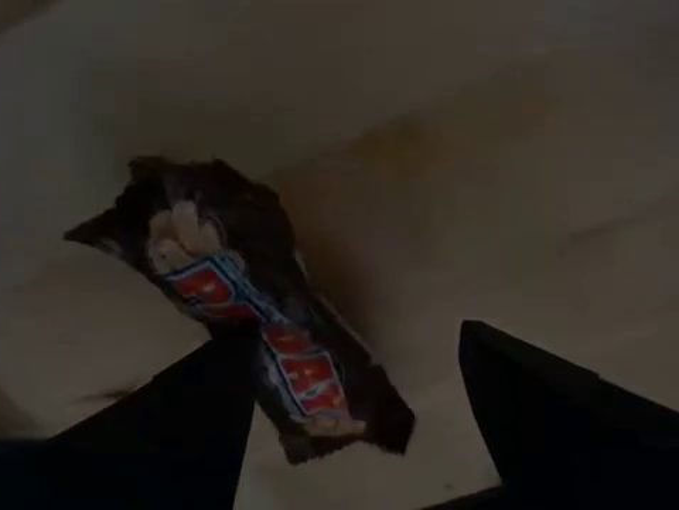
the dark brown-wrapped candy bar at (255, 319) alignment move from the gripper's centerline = left: 2.4 centimetres, then up: 0.9 centimetres
